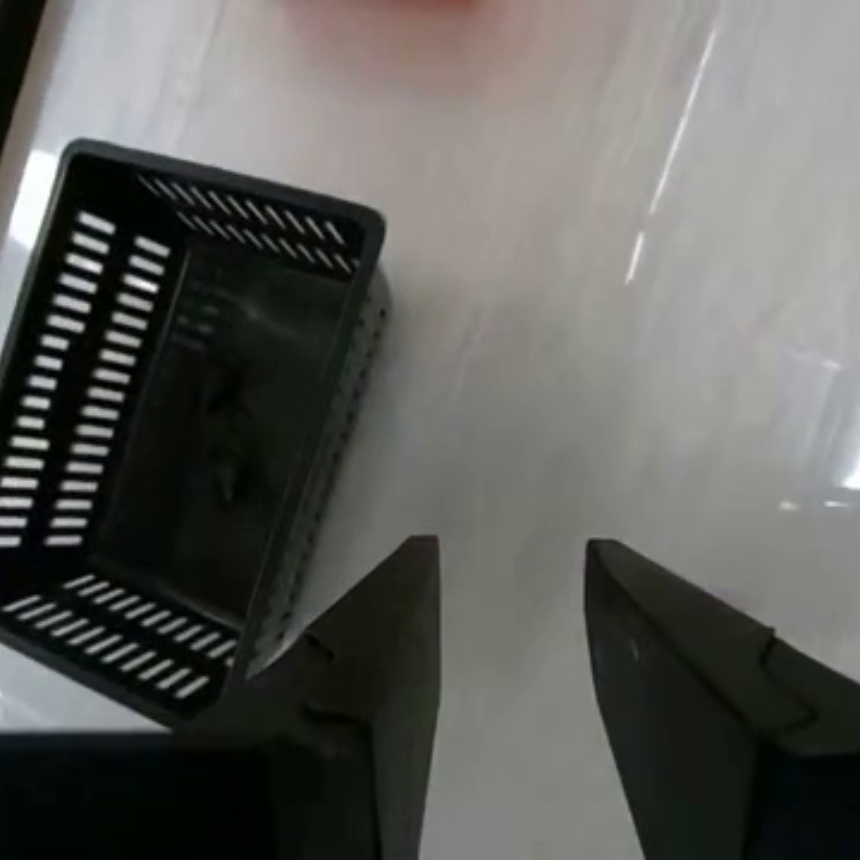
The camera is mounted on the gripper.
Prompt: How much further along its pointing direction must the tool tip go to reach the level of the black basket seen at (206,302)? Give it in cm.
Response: approximately 18 centimeters

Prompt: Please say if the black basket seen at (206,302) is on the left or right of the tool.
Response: left

